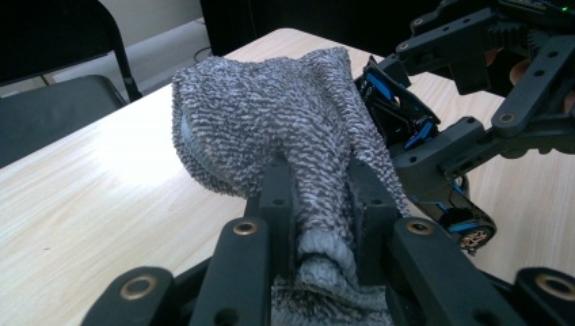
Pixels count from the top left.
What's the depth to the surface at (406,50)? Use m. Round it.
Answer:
Somewhere near 0.18 metres.
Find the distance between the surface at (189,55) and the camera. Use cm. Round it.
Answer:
It's roughly 159 centimetres from the lens.
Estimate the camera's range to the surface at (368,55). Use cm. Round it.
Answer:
Maybe 48 centimetres.
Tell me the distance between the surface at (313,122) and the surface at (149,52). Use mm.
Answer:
Looks like 1641 millimetres.
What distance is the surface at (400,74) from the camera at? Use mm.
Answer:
I'd say 183 millimetres.
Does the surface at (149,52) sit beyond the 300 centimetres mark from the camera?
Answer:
No.
